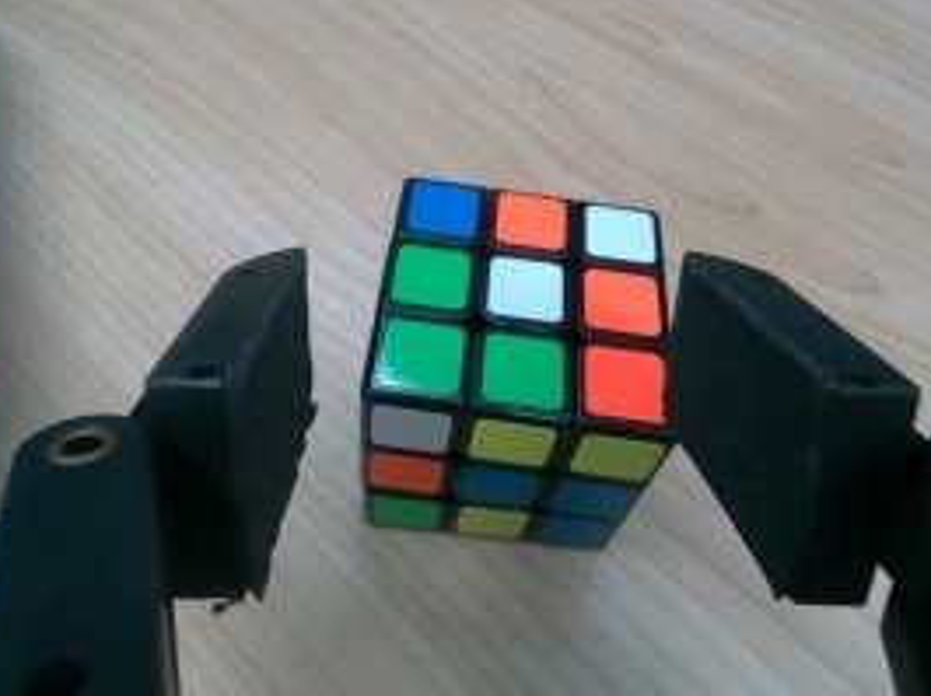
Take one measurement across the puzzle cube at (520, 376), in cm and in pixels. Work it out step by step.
True size ≈ 7.4 cm
Endpoints: (503, 535), (540, 194)
Size in pixels = √((540 - 503)² + (535 - 194)²) = 343 px
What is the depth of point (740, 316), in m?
0.08
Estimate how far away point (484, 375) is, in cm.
13.4
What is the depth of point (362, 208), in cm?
23.6
